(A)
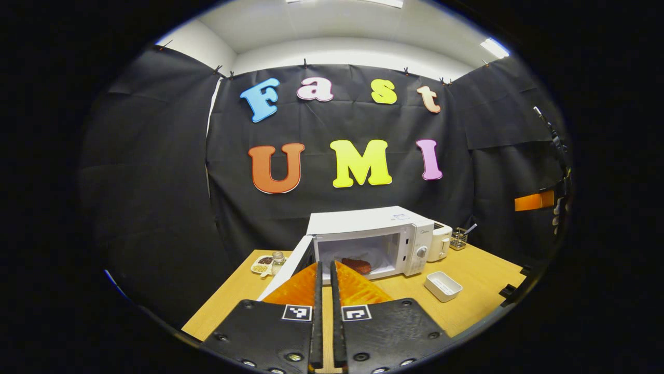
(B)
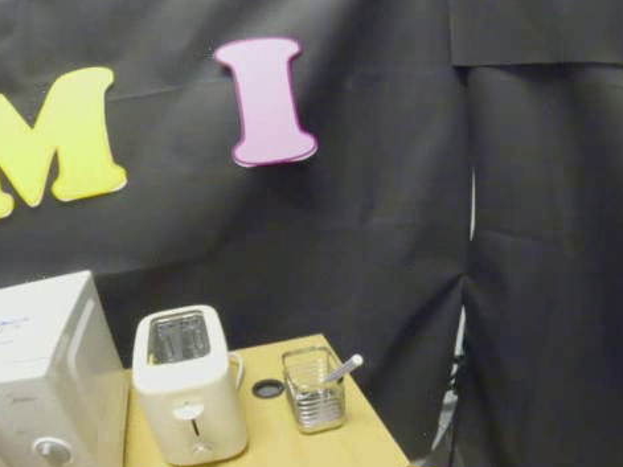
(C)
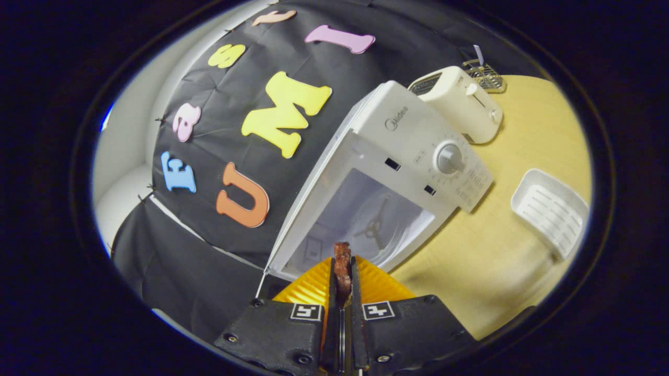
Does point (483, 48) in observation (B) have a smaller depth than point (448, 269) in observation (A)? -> no
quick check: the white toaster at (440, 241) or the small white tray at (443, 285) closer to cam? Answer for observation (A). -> the small white tray
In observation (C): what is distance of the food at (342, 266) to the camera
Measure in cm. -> 11.5 cm
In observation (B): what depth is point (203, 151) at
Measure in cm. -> 80.5 cm
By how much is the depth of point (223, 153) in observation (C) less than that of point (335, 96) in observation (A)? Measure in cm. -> 22.6 cm
